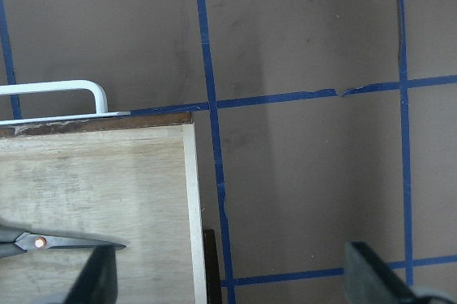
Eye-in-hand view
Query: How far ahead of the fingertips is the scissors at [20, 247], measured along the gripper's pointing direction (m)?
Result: 0.185 m
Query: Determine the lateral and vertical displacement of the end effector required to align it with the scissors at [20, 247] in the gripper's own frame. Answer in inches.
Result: left by 7.1 in, down by 3.3 in
